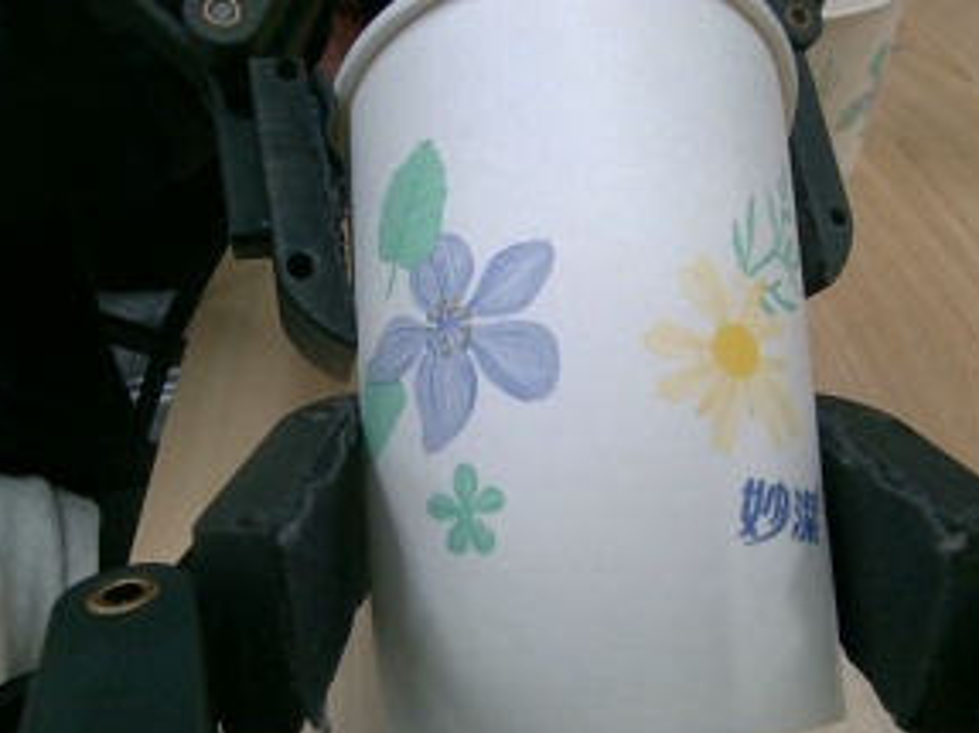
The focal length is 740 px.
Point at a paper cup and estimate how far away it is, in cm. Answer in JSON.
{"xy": [605, 577], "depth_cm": 6.9}
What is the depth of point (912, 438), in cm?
8.1
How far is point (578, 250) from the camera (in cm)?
7.3
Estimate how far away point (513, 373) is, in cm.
7.3
